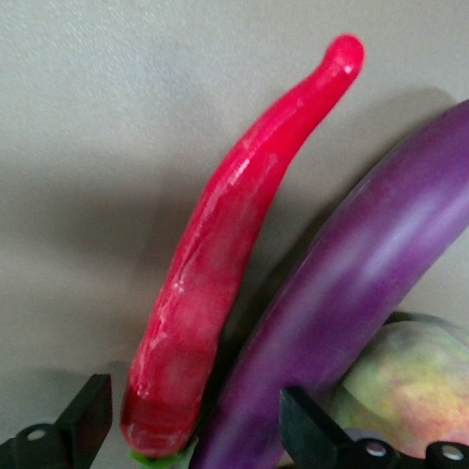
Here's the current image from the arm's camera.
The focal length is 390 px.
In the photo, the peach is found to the right of the gripper.
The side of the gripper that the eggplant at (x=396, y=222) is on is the right.
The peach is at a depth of 13.0cm.
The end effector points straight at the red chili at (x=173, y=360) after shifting 0.7cm left and 2.2cm up.
